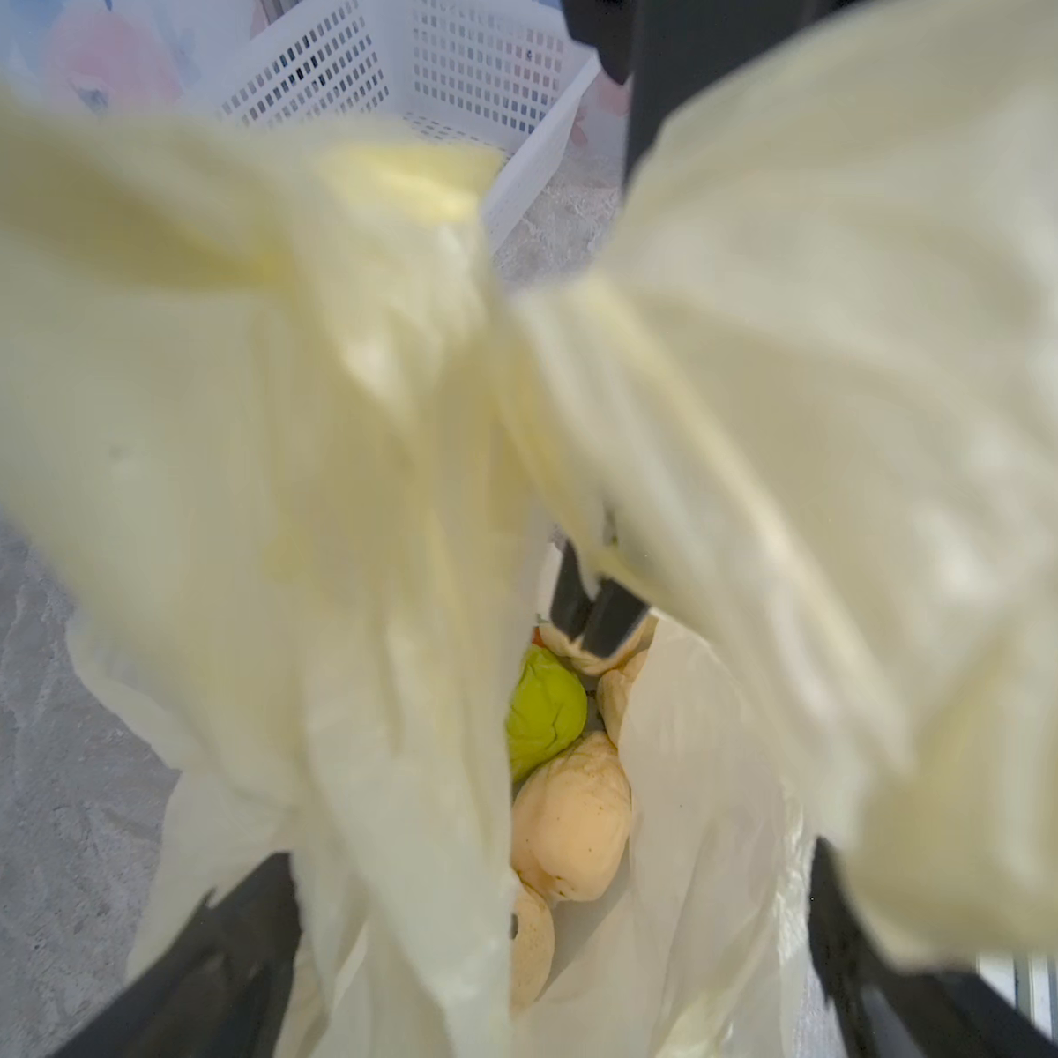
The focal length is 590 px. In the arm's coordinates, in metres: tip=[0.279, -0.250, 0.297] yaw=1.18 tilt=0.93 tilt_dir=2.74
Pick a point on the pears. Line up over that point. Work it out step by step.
Pears: at (572, 830)
Where the gripper would land: (555, 858)
Offset right in the image: about 0.008 m
Offset up in the image: about 0.012 m
Image right, in the arm's axes = (cos(yaw), sin(yaw)) = (cos(1.18), sin(1.18)) = (0.381, 0.925)
Image up, in the arm's axes = (-sin(yaw), cos(yaw)) = (-0.925, 0.381)
Move = offset right * image right + offset up * image up = 0.008 * (0.381, 0.925) + 0.012 * (-0.925, 0.381) = (-0.008, 0.012) m
New position = tip + move = (0.279, -0.250) + (-0.008, 0.012) = (0.271, -0.238) m
Length of the move = sqrt((-0.008)^2 + 0.012^2) = 0.014 m
Already lined up (within 0.02 m)? 0.014 < 0.02, so yes
